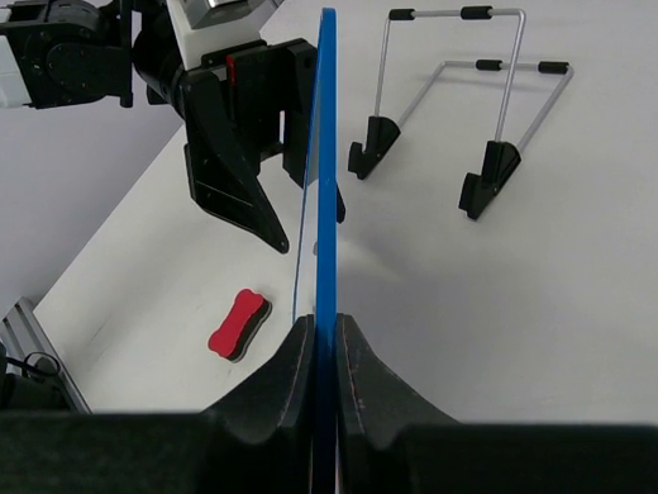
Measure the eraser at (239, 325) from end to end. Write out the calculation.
Real size ≈ 7.1 cm
Edges: (221, 355), (260, 294)
Size in pixels = √((260 - 221)² + (355 - 294)²) = 72 px
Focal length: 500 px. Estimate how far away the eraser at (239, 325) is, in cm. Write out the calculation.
Depth = focal length × real size / size in pixels = 500 × 7.1 / 72 = 49.3 cm
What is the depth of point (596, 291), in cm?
34.6
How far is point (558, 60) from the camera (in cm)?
47.9
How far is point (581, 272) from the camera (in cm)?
35.9
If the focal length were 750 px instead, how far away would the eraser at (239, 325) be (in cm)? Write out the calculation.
Depth = focal length × real size / size in pixels = 750 × 7.1 / 72 = 74.0 cm
